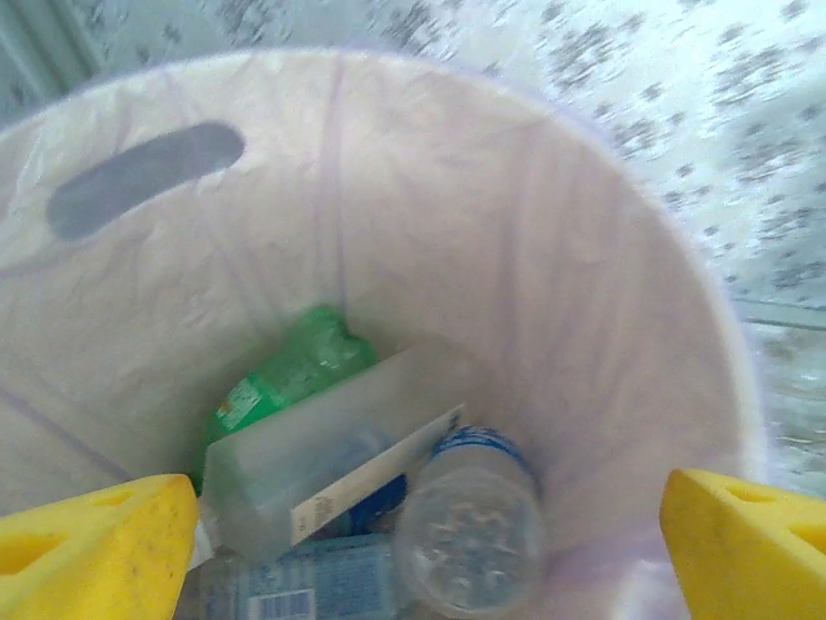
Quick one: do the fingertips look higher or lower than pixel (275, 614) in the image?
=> In the image, the fingertips appear higher than pixel (275, 614).
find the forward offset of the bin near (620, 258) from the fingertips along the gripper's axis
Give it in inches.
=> 4.5 inches.
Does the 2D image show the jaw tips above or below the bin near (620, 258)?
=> The jaw tips appear below the bin near (620, 258) in the 2D image.
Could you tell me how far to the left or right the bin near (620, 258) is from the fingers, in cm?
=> Something like 7.4 centimeters to the right.
